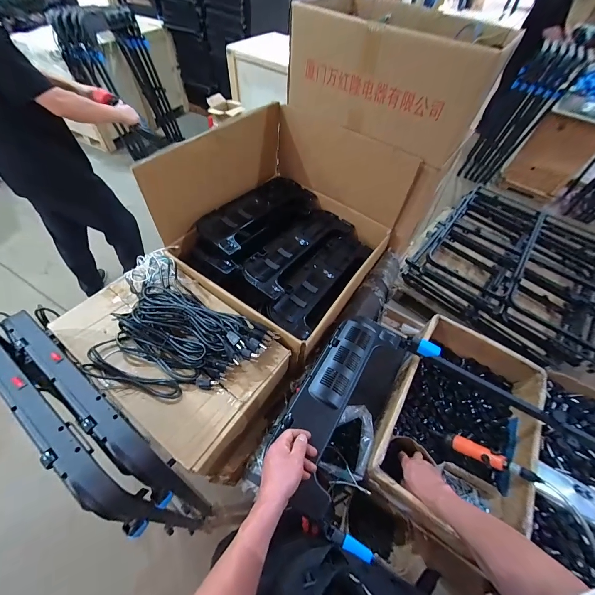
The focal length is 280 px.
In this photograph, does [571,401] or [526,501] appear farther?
[571,401]

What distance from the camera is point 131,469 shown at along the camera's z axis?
46.2 cm

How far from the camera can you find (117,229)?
1.57 metres

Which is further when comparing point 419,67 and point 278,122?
point 278,122

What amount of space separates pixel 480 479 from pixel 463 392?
0.795ft

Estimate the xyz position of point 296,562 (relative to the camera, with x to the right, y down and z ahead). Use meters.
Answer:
(-0.002, 0.443, 0.460)

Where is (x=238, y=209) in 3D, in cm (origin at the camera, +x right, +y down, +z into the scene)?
(-19.9, -29.6, 92.6)

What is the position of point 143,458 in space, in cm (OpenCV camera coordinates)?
(-26.8, 28.0, 47.9)

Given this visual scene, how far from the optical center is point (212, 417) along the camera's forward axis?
2.054ft

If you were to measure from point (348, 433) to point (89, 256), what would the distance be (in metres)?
1.79

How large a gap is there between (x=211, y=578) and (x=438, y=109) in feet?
3.42

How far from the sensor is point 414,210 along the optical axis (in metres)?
0.94

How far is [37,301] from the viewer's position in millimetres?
1805

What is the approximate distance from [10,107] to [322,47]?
4.057 feet

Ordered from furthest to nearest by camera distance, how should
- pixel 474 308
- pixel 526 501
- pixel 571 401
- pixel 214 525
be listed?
pixel 474 308 > pixel 214 525 > pixel 571 401 > pixel 526 501

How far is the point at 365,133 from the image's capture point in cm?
85.8

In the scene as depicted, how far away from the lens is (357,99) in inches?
31.57

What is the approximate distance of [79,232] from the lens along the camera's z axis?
1.56 metres

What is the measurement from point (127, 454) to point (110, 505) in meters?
0.09

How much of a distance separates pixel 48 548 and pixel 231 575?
155.8cm

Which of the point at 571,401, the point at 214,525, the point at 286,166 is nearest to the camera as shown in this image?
the point at 571,401

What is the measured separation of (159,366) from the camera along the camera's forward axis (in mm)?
679

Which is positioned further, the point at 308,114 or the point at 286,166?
the point at 286,166
